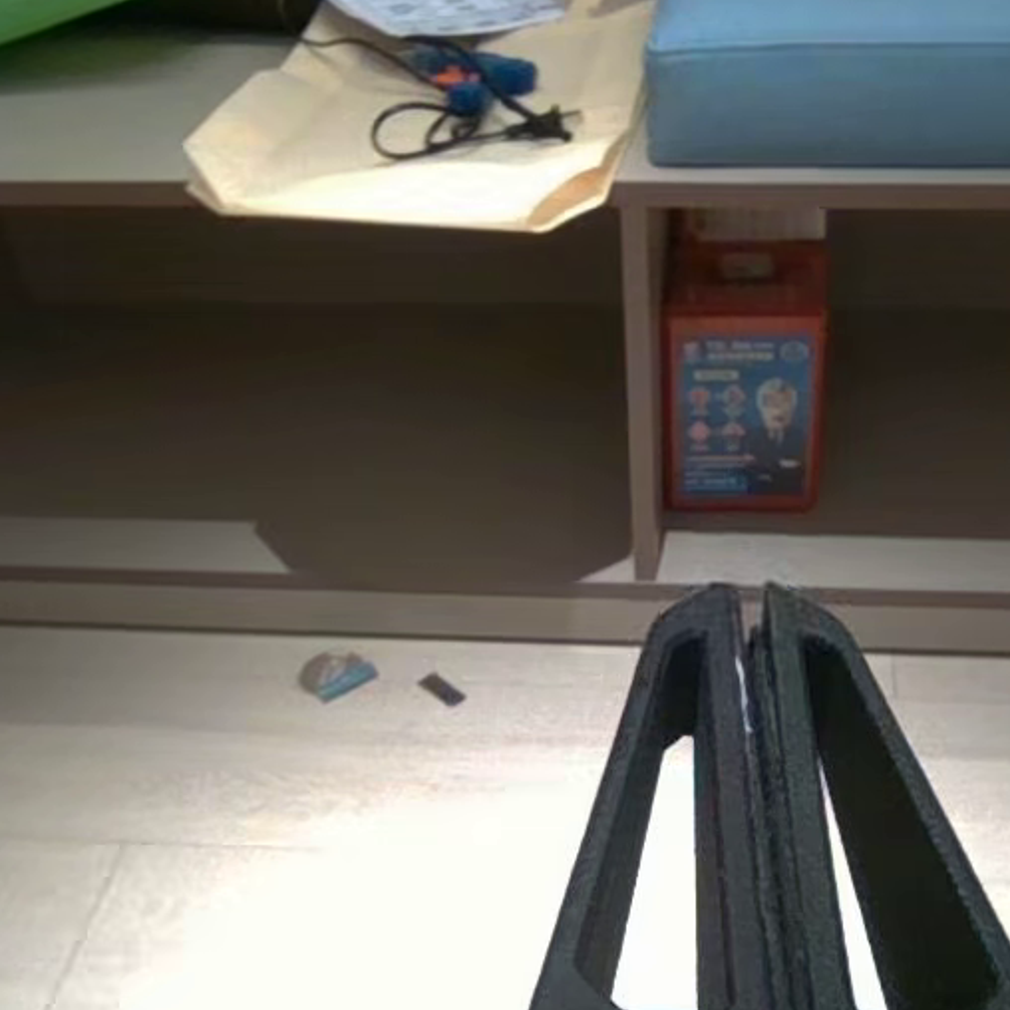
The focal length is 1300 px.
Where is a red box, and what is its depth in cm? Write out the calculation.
Location: (748, 289)
Edges: (745, 243), (745, 507)
Span in pixels = 507 - 243 = 264 px
Real span ~ 22.8 cm
Distance from the camera = focal length * real span / span in pixels = 1300 * 22.8 / 264 = 112.3 cm
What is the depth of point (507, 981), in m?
0.896
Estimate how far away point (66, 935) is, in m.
0.939
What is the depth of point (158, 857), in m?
0.990
